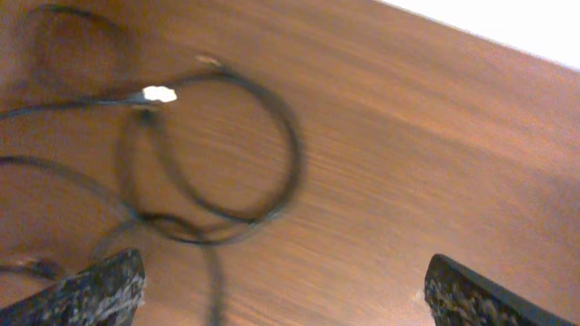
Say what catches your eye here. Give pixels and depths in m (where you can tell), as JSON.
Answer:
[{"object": "silvery-tipped plug", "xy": [160, 93], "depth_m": 0.344}, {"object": "cables", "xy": [289, 172]}]

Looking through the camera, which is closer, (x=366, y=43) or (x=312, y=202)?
(x=312, y=202)

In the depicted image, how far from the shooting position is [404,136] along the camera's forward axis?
349mm

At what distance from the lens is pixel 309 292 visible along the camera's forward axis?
311 mm

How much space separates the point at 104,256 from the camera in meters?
0.307

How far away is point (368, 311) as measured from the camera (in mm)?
310

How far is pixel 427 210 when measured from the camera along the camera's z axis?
33.4 centimetres

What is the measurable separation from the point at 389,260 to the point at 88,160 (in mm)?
351

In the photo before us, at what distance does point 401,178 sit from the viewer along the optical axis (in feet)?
1.112

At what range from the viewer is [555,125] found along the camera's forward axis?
36.0 cm

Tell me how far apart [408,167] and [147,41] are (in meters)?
0.348

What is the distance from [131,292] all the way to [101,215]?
0.277 m

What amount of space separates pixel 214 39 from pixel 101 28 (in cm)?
13.7

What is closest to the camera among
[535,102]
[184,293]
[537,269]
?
[184,293]

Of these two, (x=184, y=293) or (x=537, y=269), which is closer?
(x=184, y=293)

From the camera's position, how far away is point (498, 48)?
377 millimetres

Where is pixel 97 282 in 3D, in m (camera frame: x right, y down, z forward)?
(-0.047, 0.029, 0.071)

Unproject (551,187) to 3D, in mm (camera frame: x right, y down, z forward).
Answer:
(309, 29, 345)
